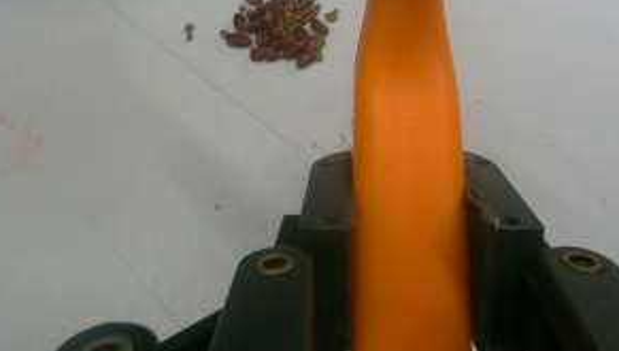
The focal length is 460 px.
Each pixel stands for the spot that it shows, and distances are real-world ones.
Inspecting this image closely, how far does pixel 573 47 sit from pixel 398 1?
0.204 metres

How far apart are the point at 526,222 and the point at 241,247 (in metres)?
0.153

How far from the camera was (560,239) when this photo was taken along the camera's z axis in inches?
7.52

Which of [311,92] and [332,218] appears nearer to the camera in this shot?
[332,218]

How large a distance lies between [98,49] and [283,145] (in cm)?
14.2

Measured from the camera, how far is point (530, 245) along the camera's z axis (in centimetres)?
7.2

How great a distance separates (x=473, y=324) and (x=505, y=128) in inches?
6.61

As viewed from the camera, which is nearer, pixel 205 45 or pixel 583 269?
pixel 583 269

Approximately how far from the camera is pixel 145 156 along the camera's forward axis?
0.800 feet

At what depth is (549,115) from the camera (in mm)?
225

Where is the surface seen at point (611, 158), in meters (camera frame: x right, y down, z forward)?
(0.145, -0.008, 0.208)

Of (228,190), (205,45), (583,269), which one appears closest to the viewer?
(583,269)

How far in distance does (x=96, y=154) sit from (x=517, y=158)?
0.212 m

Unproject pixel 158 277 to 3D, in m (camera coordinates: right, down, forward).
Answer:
(-0.064, 0.044, 0.207)

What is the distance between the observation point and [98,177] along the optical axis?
0.241m

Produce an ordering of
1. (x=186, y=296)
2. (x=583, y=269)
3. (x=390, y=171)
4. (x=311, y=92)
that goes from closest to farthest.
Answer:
(x=583, y=269)
(x=390, y=171)
(x=186, y=296)
(x=311, y=92)

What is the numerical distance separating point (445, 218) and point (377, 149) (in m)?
0.019

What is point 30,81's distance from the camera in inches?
11.18

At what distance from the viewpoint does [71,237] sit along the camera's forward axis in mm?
224

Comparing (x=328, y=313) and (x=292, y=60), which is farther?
(x=292, y=60)

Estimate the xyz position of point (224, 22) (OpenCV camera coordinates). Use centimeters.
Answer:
(-5.2, -9.6, 29.4)

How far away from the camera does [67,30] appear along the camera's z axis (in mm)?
306

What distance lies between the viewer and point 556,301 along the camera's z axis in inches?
2.47
